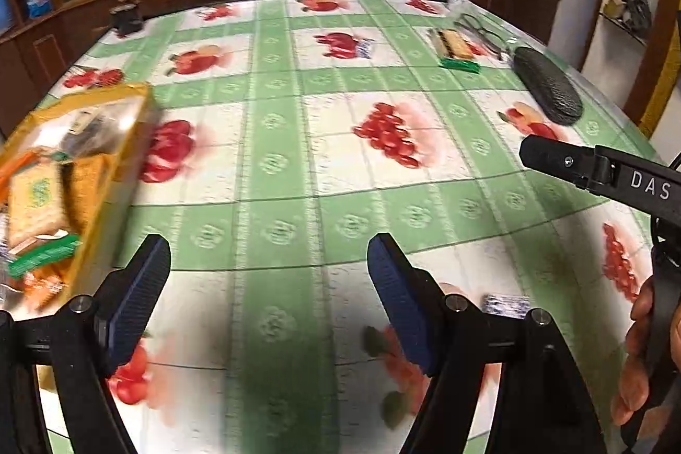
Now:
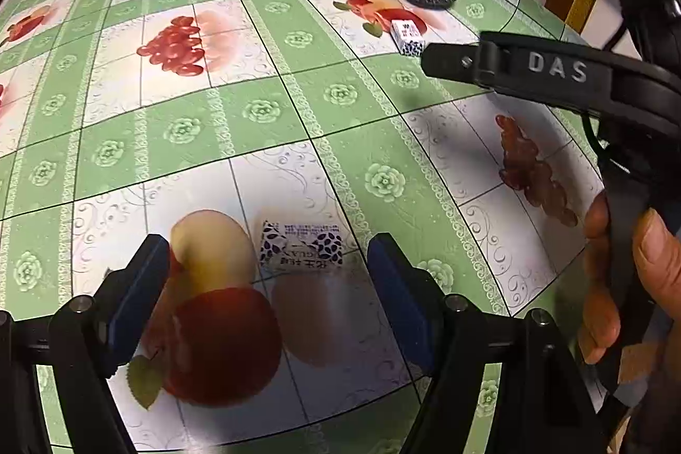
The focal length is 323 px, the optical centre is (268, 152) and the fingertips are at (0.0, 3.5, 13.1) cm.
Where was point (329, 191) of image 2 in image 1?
[515, 275]
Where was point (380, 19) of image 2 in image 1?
[530, 133]
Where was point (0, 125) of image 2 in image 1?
[202, 168]
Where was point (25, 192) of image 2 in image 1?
[260, 247]
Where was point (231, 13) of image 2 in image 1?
[424, 109]
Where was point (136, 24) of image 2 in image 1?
[340, 100]
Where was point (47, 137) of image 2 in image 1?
[277, 197]
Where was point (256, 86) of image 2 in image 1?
[462, 186]
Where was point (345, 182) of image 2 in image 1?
[524, 271]
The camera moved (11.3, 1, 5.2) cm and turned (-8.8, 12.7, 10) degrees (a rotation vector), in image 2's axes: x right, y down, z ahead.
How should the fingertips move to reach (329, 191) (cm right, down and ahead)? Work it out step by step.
Match in image 1: (515, 275)
Lens distortion: too large to triangulate
Depth ≈ 15.9 cm
Right of the camera = (x - centre x) × depth / focal length = (329 - 268) × 15.9 / 323 = 3.0 cm
Down from the camera = (y - centre y) × depth / focal length = (191 - 152) × 15.9 / 323 = 1.9 cm
From the fingertips = (right, down, depth) - fingertips = (3.0, 1.9, 15.9) - (0.0, 3.5, 13.1) = (3.0, -1.6, 2.8) cm
Between the fingers? no
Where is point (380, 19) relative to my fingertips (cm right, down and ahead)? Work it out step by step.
Match in image 1: (530, 133)
Lens distortion: too large to triangulate
Depth ≈ 25.9 cm
Right of the camera ≈ 10.1 cm
Down from the camera ≈ -11.8 cm
From the fingertips = (right, down, depth) - fingertips = (10.1, -11.8, 25.9) - (0.0, 3.5, 13.1) = (10.1, -15.3, 12.8) cm
Between the fingers? no
